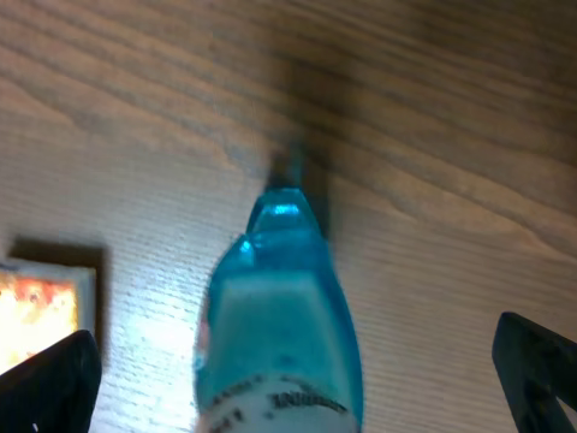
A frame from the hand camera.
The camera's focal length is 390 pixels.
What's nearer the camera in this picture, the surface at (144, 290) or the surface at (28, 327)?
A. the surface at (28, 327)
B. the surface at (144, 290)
A
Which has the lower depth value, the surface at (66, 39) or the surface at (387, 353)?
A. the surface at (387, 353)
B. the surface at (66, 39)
B
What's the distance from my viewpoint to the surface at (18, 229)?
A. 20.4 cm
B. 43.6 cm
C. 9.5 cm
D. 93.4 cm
A
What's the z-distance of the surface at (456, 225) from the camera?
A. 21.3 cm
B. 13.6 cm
A
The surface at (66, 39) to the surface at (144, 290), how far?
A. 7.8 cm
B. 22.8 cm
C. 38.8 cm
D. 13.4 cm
D
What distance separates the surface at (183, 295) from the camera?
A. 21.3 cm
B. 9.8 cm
A
